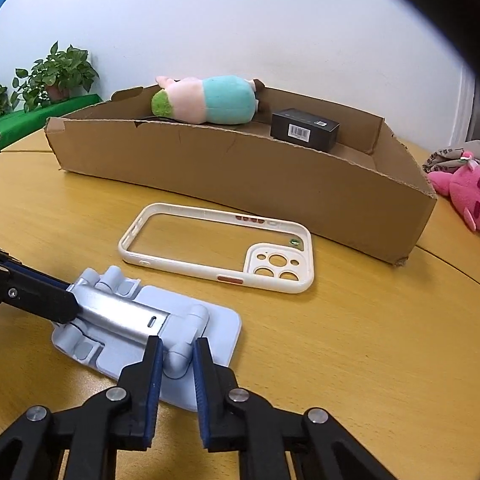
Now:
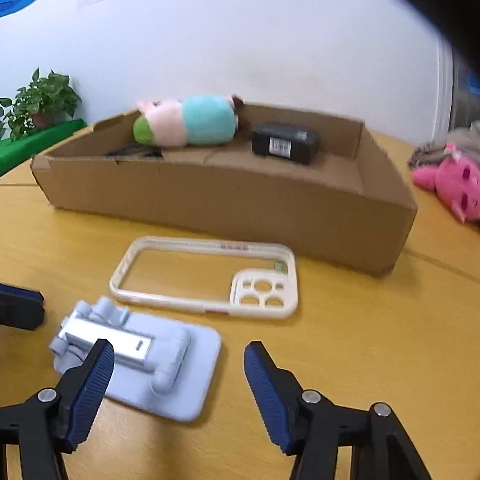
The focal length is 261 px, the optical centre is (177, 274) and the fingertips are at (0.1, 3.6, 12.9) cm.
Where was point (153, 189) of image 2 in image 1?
[172, 154]
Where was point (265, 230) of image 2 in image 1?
[283, 210]
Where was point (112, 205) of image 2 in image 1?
[126, 170]
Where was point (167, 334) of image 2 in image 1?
[184, 311]
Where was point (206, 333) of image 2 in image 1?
[225, 313]
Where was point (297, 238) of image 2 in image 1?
[314, 220]
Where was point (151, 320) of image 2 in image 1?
[165, 294]
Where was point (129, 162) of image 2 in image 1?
[148, 123]
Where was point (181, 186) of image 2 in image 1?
[202, 153]
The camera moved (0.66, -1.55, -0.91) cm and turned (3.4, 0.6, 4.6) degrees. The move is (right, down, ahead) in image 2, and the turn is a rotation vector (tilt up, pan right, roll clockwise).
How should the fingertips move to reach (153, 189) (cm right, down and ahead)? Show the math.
Same point in image 1: (172, 154)
Lens distortion: too large to triangulate
Estimated depth ≈ 23.7 cm
Right of the camera ≈ -2.3 cm
Down from the camera ≈ -8.0 cm
Offset = (right, down, depth) − fingertips = (-2.3, -8.0, 23.7) − (0.1, 3.6, 12.9) = (-2.4, -11.6, 10.8) cm
Is that point where the fingertips would close? no
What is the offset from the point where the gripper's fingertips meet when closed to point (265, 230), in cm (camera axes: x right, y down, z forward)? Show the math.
Same point in image 1: (283, 210)
Lens distortion: too large to triangulate
Estimated depth ≈ 21.8 cm
Right of the camera ≈ 7.8 cm
Down from the camera ≈ -3.9 cm
Offset = (right, down, depth) − fingertips = (7.8, -3.9, 21.8) − (0.1, 3.6, 12.9) = (7.7, -7.5, 8.9) cm
Is that point where the fingertips would close? no
